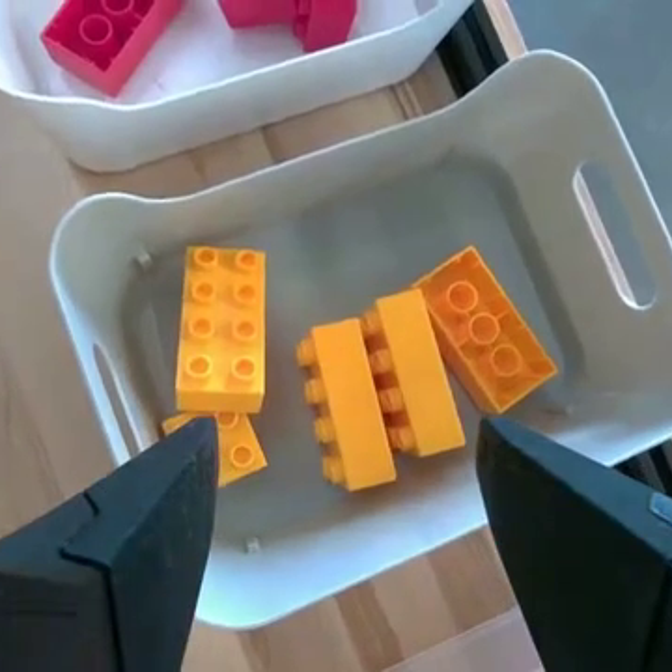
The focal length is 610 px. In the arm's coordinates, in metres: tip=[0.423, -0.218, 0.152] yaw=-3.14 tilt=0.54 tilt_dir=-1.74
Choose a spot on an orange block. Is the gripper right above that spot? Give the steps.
Orange block: at (241, 456)
Spot straight below the gripper: (284, 440)
Gap right in the image ≈ -0.019 m
Gap up in the image ≈ -0.006 m
Image right, in the arm's axes = (cos(yaw), sin(yaw)) = (cos(-3.14), sin(-3.14)) = (-1.000, -0.002)
Image up, in the arm's axes = (-sin(yaw), cos(yaw)) = (0.002, -1.000)
Move = gap right · image right + gap up · image up = -0.019 · (-1.000, -0.002) + (-0.006) · (0.002, -1.000) = (0.019, 0.006) m
Target = tip + move = (0.423, -0.218) + (0.019, 0.006) = (0.442, -0.212) m
Distance to move = √(0.019² + 0.006²) = 0.01992 m
Lined up (within 0.02 m)? 0.01992 < 0.02, so yes
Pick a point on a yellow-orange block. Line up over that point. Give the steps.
Yellow-orange block: at (491, 348)
Spot straight below the gripper: (284, 440)
Gap right in the image ≈ 0.086 m
Gap up in the image ≈ 0.039 m
Image right, in the arm's axes = (cos(yaw), sin(yaw)) = (cos(-3.14), sin(-3.14)) = (-1.000, -0.002)
Image up, in the arm's axes = (-sin(yaw), cos(yaw)) = (0.002, -1.000)
Move = gap right · image right + gap up · image up = 0.086 · (-1.000, -0.002) + 0.039 · (0.002, -1.000) = (-0.086, -0.039) m
Target = tip + move = (0.423, -0.218) + (-0.086, -0.039) = (0.337, -0.257) m
Distance to move = √((-0.086)² + (-0.039)²) = 0.094 m
Lined up already (within 0.02 m)? 0.094 ≥ 0.02, so no
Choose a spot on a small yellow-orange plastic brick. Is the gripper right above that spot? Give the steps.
Small yellow-orange plastic brick: at (333, 357)
Spot straight below the gripper: (284, 440)
Gap right in the image ≈ 0.016 m
Gap up in the image ≈ 0.032 m
Image right, in the arm's axes = (cos(yaw), sin(yaw)) = (cos(-3.14), sin(-3.14)) = (-1.000, -0.002)
Image up, in the arm's axes = (-sin(yaw), cos(yaw)) = (0.002, -1.000)
Move = gap right · image right + gap up · image up = 0.016 · (-1.000, -0.002) + 0.032 · (0.002, -1.000) = (-0.016, -0.032) m
Target = tip + move = (0.423, -0.218) + (-0.016, -0.032) = (0.407, -0.250) m
Distance to move = √((-0.016)² + (-0.032)²) = 0.036 m
Lined up (within 0.02 m)? 0.036 ≥ 0.02, so no
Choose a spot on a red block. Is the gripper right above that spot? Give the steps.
Red block: at (101, 34)
Spot straight below the gripper: (284, 440)
Gap right in the image ≈ -0.082 m
Gap up in the image ≈ 0.168 m
Image right, in the arm's axes = (cos(yaw), sin(yaw)) = (cos(-3.14), sin(-3.14)) = (-1.000, -0.002)
Image up, in the arm's axes = (-sin(yaw), cos(yaw)) = (0.002, -1.000)
Move = gap right · image right + gap up · image up = -0.082 · (-1.000, -0.002) + 0.168 · (0.002, -1.000) = (0.082, -0.168) m
Target = tip + move = (0.423, -0.218) + (0.082, -0.168) = (0.505, -0.386) m
Distance to move = √(0.082² + (-0.168)²) = 0.187 m
Lined up (within 0.02 m)? 0.187 ≥ 0.02, so no
